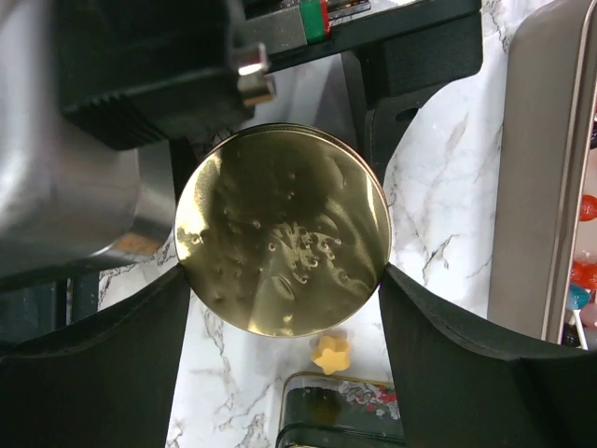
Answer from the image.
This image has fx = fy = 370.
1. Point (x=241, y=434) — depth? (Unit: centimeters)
24.9 cm
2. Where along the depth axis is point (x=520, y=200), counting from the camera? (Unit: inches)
6.8 in
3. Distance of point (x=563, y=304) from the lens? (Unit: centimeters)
14.7 cm
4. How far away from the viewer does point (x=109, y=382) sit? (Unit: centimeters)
8.1 cm
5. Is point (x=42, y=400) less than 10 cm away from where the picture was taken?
yes
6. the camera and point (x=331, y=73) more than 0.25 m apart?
no
